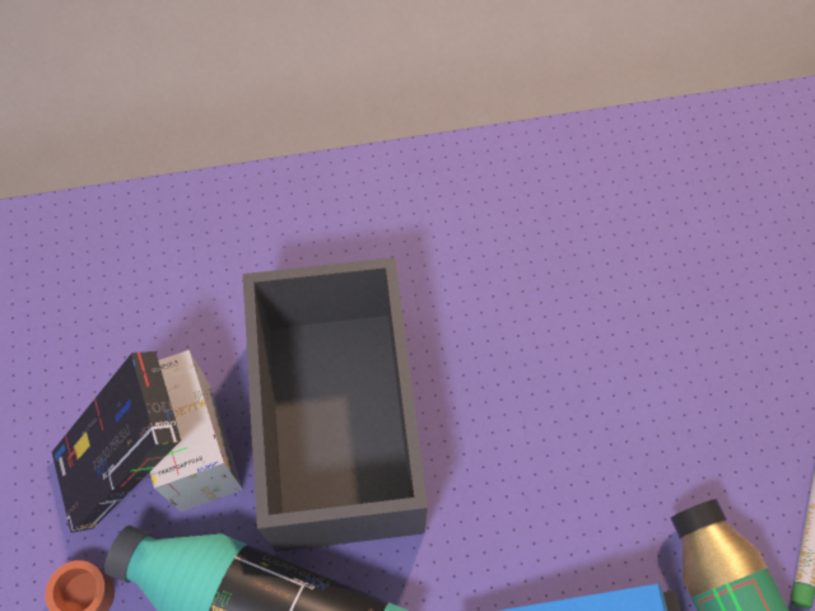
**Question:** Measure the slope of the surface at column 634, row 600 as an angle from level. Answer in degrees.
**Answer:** 19

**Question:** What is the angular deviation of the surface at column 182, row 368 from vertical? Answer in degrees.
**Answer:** 90

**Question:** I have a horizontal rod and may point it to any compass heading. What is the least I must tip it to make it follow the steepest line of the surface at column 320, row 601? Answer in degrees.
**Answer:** 30

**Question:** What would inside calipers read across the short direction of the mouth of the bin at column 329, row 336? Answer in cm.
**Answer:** 7.9

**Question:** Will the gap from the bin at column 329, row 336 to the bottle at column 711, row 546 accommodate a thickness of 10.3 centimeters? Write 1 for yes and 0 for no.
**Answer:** 1

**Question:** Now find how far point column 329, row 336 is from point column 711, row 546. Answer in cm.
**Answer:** 26.9

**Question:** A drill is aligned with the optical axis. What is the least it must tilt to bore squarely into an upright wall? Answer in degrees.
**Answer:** 67

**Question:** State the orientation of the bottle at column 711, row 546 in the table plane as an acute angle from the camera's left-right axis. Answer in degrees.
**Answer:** 70

